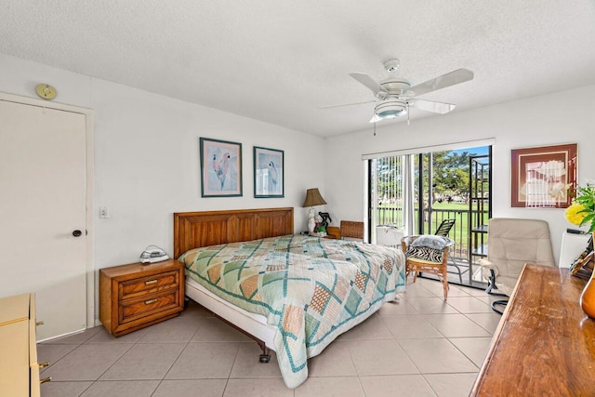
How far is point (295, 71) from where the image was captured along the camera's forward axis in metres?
2.47

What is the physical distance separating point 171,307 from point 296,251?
146 centimetres

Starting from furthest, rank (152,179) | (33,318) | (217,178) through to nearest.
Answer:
(217,178)
(152,179)
(33,318)

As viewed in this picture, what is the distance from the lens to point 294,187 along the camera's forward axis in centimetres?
477

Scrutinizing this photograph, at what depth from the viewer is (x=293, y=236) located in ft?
13.7

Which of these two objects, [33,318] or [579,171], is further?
[579,171]

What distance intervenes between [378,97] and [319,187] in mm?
3199

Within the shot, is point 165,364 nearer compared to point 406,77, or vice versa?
point 165,364

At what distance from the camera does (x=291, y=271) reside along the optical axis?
228 cm

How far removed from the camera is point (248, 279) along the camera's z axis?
222 centimetres

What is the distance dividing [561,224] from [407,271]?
178cm

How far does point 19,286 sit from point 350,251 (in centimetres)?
312

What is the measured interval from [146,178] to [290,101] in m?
1.95

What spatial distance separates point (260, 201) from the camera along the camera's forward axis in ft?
13.8

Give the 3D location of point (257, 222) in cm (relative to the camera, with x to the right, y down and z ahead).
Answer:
(-62, 38, 411)

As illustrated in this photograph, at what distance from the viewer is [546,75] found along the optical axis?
2574mm

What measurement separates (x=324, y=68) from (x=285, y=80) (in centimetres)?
46

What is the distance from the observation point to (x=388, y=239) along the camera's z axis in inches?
170

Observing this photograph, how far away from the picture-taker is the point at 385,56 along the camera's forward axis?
7.14ft

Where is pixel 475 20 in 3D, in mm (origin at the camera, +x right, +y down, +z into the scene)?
(1203, -1200, 1758)

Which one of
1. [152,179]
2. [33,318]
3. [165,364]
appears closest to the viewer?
[33,318]

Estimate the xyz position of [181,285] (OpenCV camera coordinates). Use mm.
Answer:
(-1257, 949, 2826)
